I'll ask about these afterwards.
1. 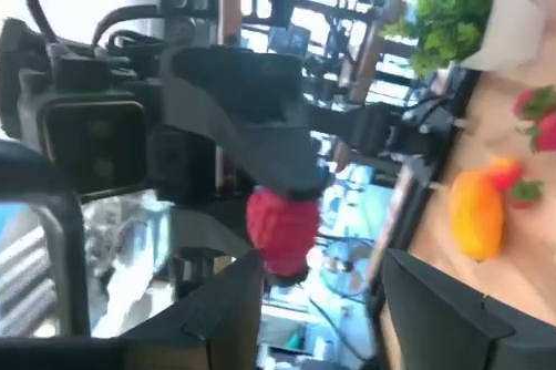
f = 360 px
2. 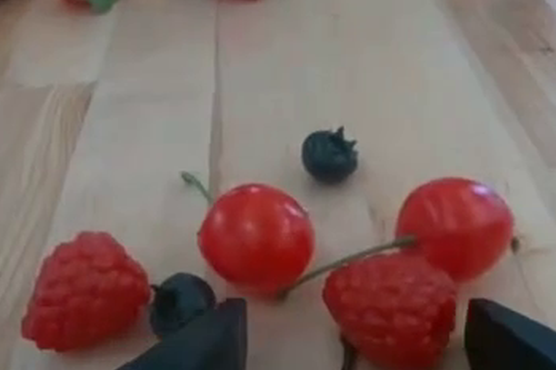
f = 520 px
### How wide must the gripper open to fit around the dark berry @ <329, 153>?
0.015 meters

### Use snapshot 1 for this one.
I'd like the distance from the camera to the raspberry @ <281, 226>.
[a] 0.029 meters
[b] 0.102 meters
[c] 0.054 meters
b

